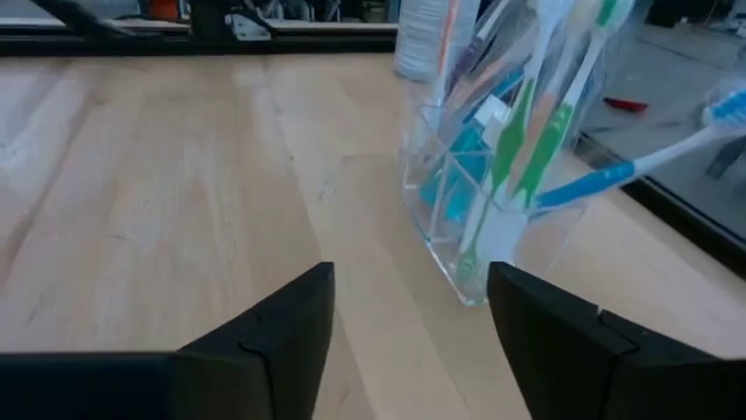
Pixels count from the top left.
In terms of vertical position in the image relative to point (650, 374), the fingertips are further up.
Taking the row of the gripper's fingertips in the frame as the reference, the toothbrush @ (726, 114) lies above it.
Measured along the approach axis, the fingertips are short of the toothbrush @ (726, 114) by 0.06 metres.
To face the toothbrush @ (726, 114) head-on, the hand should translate 0.13 metres to the right and 0.04 metres up.
